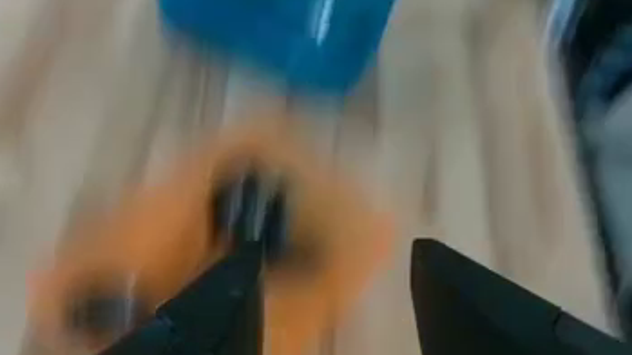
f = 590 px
Centering the claw on the orange tray @ x=124, y=287 means moving it 0.113 m left and 0.139 m down.
